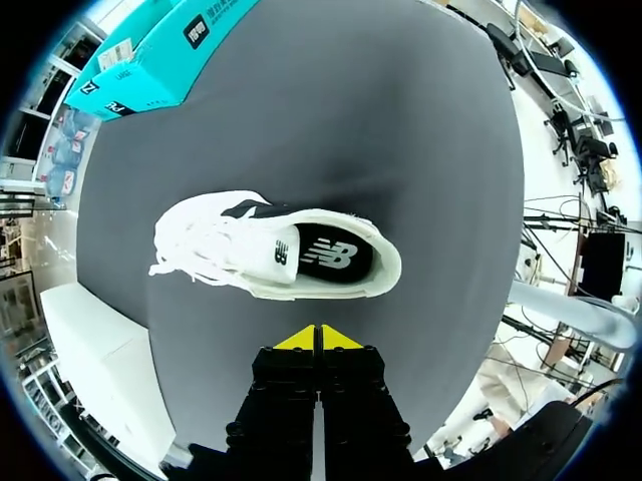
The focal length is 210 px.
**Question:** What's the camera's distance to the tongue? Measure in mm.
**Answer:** roughly 185 millimeters

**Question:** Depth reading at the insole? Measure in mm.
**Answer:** roughly 235 millimeters

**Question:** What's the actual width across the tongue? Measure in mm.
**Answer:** roughly 43 millimeters

